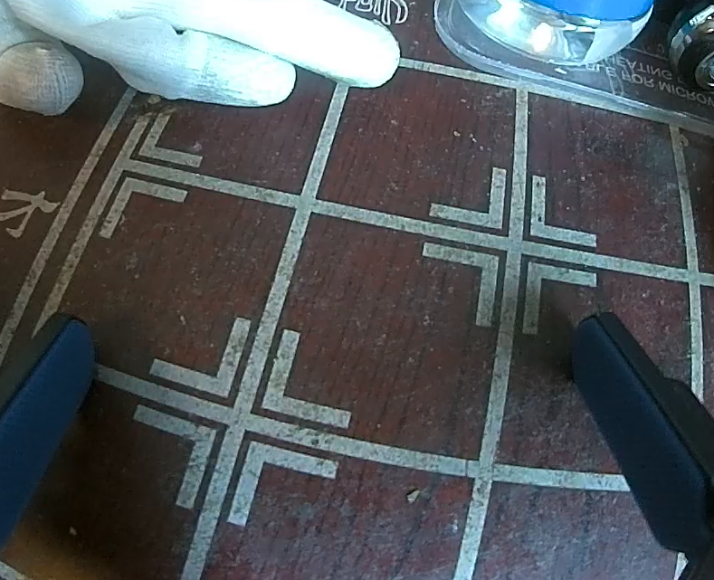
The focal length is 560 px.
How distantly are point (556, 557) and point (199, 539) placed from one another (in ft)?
0.266

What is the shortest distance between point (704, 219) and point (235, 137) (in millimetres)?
151

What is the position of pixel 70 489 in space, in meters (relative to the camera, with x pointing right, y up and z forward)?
(-0.066, -0.052, 0.115)

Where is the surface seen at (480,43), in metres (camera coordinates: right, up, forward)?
(0.043, 0.081, 0.170)

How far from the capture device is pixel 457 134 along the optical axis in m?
0.162

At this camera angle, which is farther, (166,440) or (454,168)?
(454,168)

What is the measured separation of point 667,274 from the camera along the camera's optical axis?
0.146m

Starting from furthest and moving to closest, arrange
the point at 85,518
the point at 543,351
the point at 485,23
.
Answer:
the point at 485,23
the point at 543,351
the point at 85,518

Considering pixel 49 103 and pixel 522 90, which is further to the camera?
pixel 522 90

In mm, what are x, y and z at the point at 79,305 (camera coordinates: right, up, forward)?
(-73, -7, 135)

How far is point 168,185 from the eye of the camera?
0.151 m

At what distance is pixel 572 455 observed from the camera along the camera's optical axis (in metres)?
0.125

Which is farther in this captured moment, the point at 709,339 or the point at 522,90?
the point at 522,90

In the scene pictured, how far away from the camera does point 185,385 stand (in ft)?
0.424

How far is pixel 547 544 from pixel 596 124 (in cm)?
12.9

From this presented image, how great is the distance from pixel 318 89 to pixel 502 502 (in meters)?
0.131

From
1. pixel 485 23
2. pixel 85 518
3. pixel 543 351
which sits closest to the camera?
pixel 85 518

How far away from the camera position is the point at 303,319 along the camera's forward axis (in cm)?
13.8

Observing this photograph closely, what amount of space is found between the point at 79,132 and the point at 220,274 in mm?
71

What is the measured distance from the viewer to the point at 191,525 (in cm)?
11.5

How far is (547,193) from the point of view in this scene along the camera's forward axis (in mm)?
155

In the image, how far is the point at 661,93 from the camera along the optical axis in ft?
0.571

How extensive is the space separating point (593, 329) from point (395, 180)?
70 millimetres
